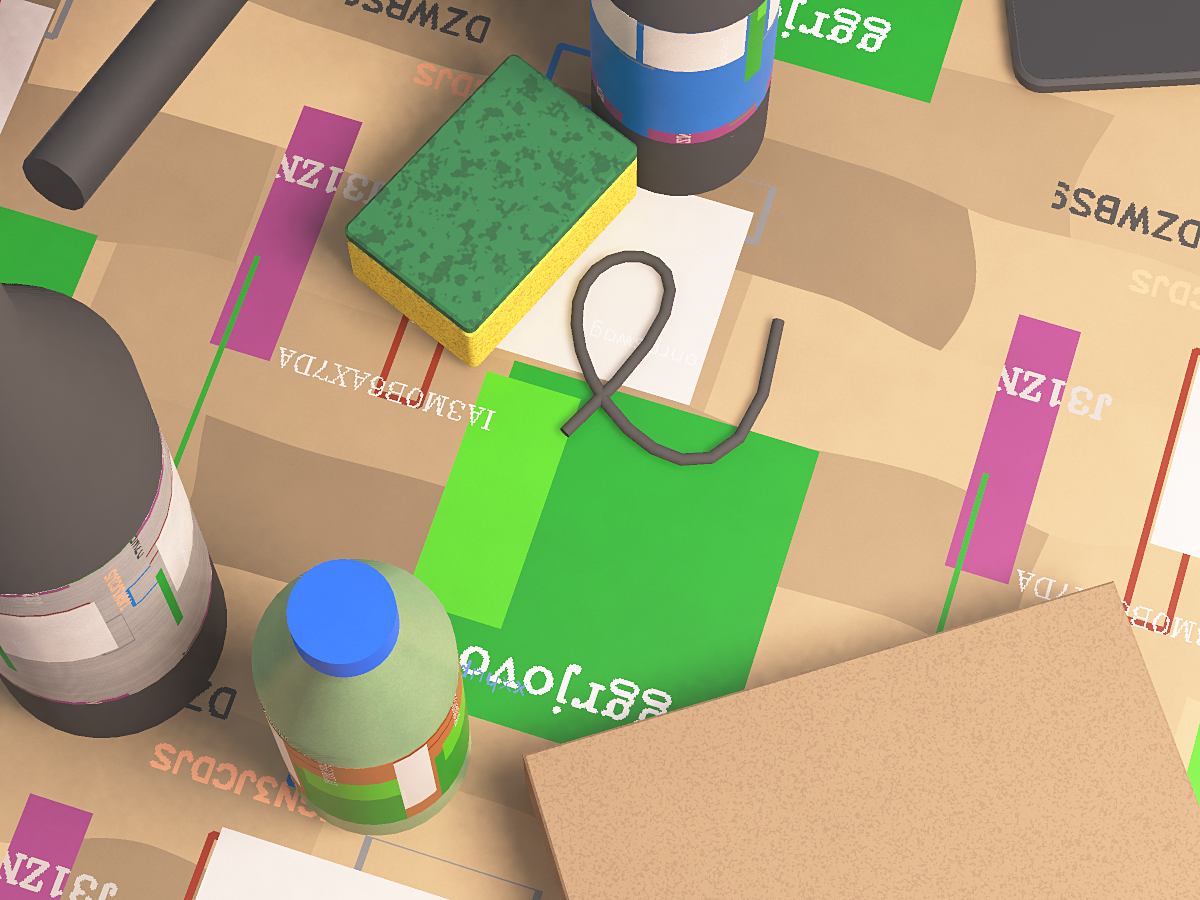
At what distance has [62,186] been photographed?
888 millimetres

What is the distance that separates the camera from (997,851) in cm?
90.0

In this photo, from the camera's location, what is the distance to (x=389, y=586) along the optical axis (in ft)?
2.683

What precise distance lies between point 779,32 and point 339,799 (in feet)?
1.043

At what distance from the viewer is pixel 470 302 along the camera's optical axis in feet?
3.156

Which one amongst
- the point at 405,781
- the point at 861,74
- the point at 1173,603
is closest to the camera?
the point at 405,781

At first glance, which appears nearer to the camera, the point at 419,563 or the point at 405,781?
the point at 405,781

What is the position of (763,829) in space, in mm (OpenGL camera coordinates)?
(49, -114, -902)

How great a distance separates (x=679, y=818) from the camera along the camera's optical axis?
2.965ft

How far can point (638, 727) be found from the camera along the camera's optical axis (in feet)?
2.997

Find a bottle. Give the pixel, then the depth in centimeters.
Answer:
[364, 695], 83.1 centimeters

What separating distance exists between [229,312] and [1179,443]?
12.51 inches

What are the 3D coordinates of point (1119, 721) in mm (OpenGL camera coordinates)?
(159, -83, -914)

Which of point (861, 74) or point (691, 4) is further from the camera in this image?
point (861, 74)

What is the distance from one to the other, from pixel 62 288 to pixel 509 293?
155 mm

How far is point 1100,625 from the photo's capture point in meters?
0.925

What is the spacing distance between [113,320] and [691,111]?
207 millimetres

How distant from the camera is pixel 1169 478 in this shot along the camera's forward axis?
38.54 inches
